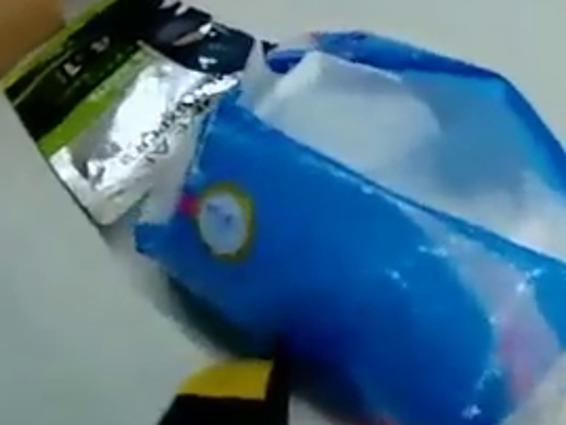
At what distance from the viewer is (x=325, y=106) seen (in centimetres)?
10.3

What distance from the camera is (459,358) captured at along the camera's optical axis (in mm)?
82

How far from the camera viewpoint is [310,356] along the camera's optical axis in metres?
0.106

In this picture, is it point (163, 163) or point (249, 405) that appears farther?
point (163, 163)

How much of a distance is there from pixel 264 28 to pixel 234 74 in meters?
0.043

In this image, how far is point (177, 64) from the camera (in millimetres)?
214

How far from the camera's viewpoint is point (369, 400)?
98 millimetres

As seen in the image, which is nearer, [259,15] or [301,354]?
[301,354]

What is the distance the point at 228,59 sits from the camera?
21.1 centimetres

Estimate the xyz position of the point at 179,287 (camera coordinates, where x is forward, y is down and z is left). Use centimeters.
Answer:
(15.5, 2.6, 3.8)

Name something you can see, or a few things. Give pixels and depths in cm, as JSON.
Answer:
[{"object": "green-silver pouch", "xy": [131, 114], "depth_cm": 20.0}, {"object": "blue plastic bag", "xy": [394, 232], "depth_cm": 8.7}]

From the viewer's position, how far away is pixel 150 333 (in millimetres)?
147

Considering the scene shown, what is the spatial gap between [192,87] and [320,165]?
0.131 meters

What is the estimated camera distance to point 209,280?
0.372 feet

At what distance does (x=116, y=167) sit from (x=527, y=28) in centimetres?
23.3

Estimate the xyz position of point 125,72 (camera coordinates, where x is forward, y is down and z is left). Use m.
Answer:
(0.216, -0.067, 0.087)

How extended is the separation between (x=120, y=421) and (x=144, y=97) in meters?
0.140

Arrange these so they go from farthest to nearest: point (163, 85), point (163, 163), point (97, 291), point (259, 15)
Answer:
point (259, 15) > point (163, 85) > point (163, 163) > point (97, 291)
